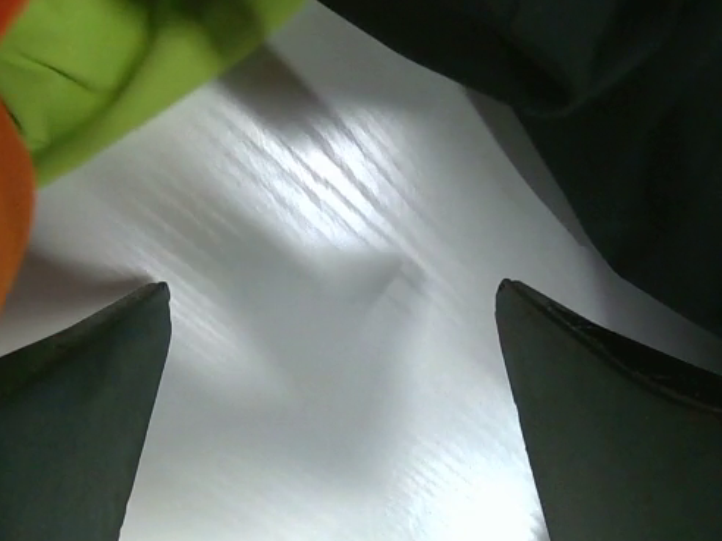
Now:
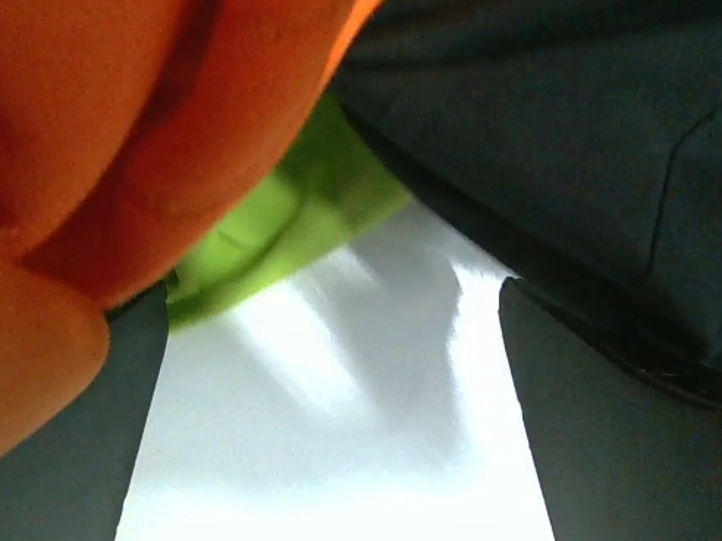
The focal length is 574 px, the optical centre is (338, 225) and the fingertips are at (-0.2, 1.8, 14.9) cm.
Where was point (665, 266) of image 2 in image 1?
[534, 1]
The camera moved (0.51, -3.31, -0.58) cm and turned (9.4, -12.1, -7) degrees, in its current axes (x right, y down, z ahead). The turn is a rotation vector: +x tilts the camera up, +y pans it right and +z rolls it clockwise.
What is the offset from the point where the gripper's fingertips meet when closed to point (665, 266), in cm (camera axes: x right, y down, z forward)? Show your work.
Match in image 1: (534, 1)
Lens distortion: small
Corrected for the turn = (534, 1) rotated by (-9.4, 12.1, 7) degrees = (691, 121)
Parallax in y = 121 - 266 = -145 px
Pixels from centre = 121 - 225 = -104 px
Depth = (focal length · move down - pixels from centre · move ahead) / parallax = (574 · (-3.31) - (-104) · (-0.58)) / (-145) = (-1899.94 - 60.32) / (-145) = -1960.26 / (-145) = 13.5 cm
Right of the camera = (x - centre x) · depth / focal length = (665 - 338) · 13.5 / 574 = 7.7 cm
Down from the camera = (y - centre y) · depth / focal length = (266 - 225) · 13.5 / 574 = 1.0 cm
From the fingertips = (right, down, depth) - fingertips = (7.7, 1.0, 13.5) - (-0.2, 1.8, 14.9) = (7.9, -0.8, -1.4) cm
Between the fingers? no
